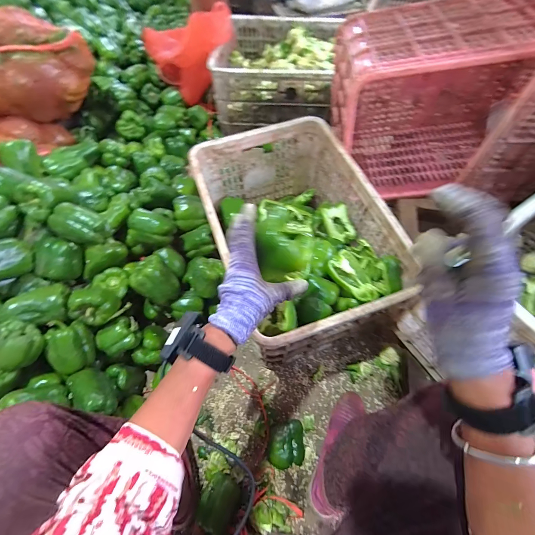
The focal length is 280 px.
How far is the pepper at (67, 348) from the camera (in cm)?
58.7
